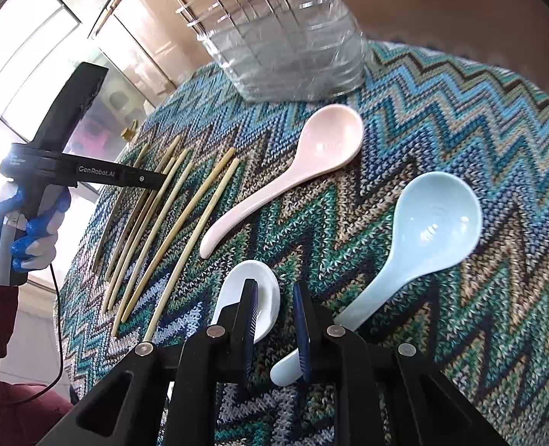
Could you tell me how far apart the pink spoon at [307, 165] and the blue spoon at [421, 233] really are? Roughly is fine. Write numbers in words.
Eighty-seven millimetres
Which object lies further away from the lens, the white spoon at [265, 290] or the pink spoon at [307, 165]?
The pink spoon
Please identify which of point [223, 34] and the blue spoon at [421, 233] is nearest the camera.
The blue spoon at [421, 233]
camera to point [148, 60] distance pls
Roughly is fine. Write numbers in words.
Four hundred seventy millimetres
